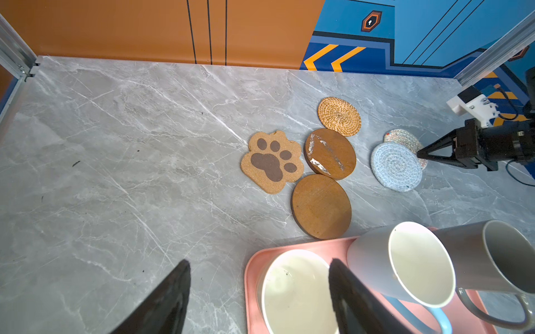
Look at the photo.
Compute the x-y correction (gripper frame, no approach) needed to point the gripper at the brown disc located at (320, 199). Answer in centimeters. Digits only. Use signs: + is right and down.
11.0, 11.7
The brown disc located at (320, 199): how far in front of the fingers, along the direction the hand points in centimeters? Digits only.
21.0
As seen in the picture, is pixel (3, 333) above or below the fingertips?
below
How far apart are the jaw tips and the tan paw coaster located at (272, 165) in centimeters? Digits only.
26.2
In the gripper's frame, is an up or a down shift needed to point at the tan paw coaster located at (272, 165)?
down
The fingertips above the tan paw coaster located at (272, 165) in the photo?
no
